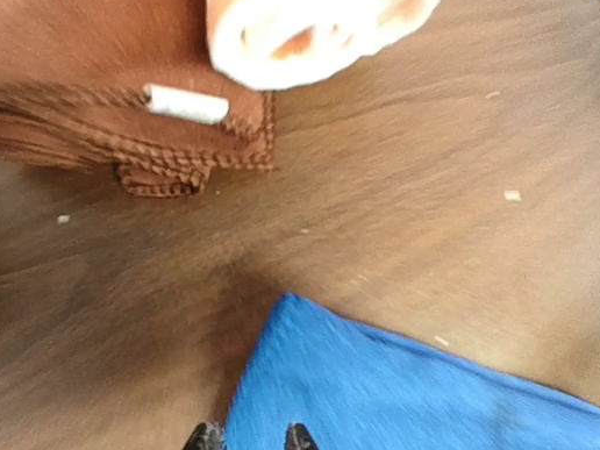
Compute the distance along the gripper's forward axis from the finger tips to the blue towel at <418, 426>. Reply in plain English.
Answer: Estimated 3.3 cm.
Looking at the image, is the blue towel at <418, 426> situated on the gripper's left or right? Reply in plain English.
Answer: I'd say right.
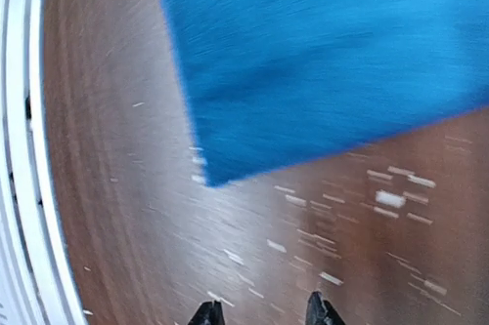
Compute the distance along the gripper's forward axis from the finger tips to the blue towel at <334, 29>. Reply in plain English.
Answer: Estimated 7.3 cm.
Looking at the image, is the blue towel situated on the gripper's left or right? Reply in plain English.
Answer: I'd say right.
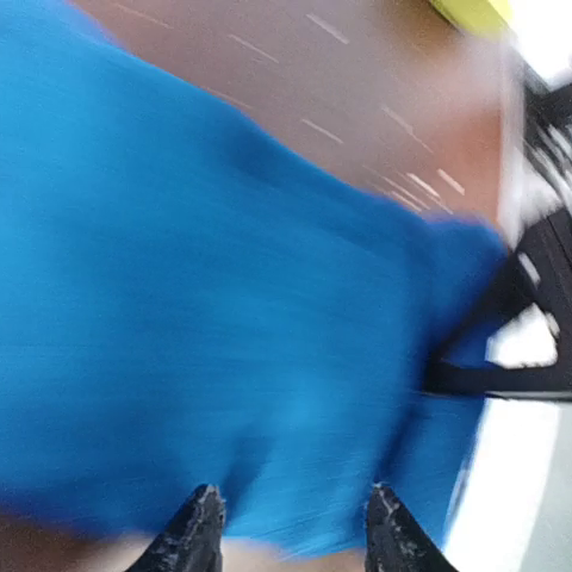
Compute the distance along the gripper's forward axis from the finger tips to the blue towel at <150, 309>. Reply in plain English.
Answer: Estimated 3.9 cm.
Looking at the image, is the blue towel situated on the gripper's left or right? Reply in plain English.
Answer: I'd say left.
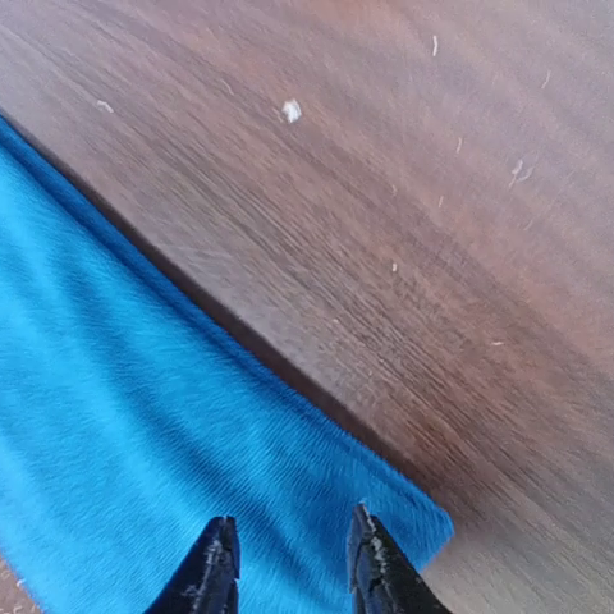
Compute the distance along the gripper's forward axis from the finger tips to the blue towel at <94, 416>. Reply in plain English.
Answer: Estimated 4.9 cm.
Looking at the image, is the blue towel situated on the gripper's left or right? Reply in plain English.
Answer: I'd say left.
